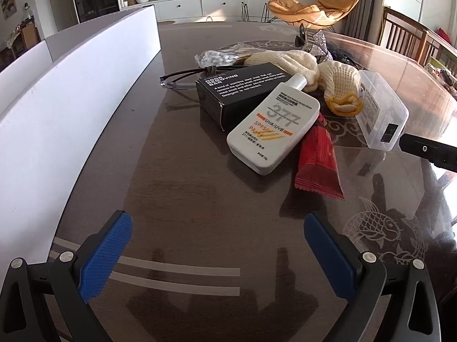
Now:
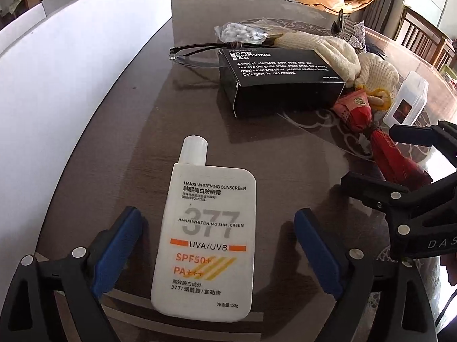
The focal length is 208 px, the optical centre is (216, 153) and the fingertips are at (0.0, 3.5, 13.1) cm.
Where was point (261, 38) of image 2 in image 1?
[232, 61]
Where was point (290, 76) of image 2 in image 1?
[258, 89]
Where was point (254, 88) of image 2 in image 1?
[234, 104]
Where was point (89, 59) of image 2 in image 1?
[92, 94]
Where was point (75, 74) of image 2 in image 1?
[81, 106]
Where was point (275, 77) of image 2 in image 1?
[247, 92]
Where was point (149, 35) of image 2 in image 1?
[143, 67]
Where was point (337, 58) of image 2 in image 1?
[295, 67]
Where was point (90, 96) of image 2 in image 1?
[96, 118]
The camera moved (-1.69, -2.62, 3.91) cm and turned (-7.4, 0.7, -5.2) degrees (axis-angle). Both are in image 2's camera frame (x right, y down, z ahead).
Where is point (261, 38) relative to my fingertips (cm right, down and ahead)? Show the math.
Same point in image 1: (232, 61)
Lens distortion: too large to triangulate
Depth by eye ≈ 19.6 cm
Right of the camera ≈ 4.9 cm
Down from the camera ≈ -12.3 cm
Offset = (right, down, depth) - fingertips = (4.9, -12.3, 19.6) - (0.0, 3.5, 13.1) = (4.9, -15.8, 6.5) cm
Would closing now pinch that exact spot? no
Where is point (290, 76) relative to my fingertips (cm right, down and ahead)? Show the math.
Same point in image 1: (258, 89)
Lens distortion: too large to triangulate
Depth by eye ≈ 14.2 cm
Right of the camera ≈ 5.6 cm
Down from the camera ≈ -5.8 cm
Offset = (right, down, depth) - fingertips = (5.6, -5.8, 14.2) - (0.0, 3.5, 13.1) = (5.6, -9.3, 1.1) cm
Would closing now pinch that exact spot? no
